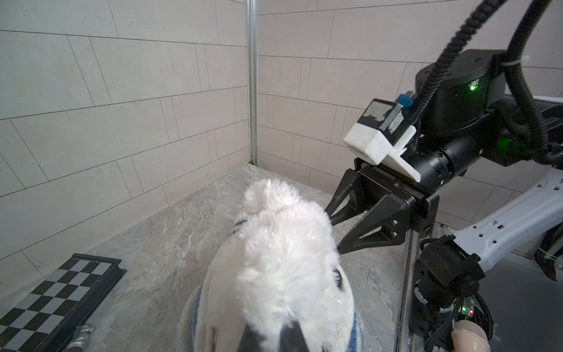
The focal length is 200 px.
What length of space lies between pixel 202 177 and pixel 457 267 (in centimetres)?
78.9

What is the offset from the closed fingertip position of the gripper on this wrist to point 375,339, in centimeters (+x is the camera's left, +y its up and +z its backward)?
(-20.7, -23.1, -29.4)

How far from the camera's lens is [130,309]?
0.419 m

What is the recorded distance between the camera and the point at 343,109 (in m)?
0.705

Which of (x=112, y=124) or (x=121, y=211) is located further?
(x=121, y=211)

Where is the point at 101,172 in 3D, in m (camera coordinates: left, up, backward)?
(0.458, 0.038, -0.527)

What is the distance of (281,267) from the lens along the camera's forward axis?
0.253 feet

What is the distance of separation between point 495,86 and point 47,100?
729 millimetres

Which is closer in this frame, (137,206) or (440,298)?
(440,298)

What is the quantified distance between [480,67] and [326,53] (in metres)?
0.591

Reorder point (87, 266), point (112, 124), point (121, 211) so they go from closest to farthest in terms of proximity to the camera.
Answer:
point (87, 266)
point (112, 124)
point (121, 211)

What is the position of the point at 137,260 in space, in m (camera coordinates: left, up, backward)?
(0.352, -0.178, -0.515)

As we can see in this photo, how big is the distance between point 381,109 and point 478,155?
0.525ft

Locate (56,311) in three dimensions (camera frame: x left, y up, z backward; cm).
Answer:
(41.3, -22.1, -37.5)

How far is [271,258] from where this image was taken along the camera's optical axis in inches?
3.10

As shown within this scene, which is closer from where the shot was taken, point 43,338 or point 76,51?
point 43,338

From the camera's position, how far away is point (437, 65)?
132 mm

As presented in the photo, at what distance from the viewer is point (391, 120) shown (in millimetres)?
162

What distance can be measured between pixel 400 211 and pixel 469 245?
0.989 ft

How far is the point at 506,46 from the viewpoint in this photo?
455 millimetres

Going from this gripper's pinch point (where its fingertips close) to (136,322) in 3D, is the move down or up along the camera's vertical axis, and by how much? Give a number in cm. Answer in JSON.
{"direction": "down", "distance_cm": 20.4}

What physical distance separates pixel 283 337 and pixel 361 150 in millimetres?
152

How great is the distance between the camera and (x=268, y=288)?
0.237ft

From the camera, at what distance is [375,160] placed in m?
0.173

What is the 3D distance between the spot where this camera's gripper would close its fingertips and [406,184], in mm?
194

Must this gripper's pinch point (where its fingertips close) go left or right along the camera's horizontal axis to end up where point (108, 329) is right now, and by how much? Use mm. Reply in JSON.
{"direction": "left", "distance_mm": 322}

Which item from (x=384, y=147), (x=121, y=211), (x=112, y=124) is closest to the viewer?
(x=384, y=147)
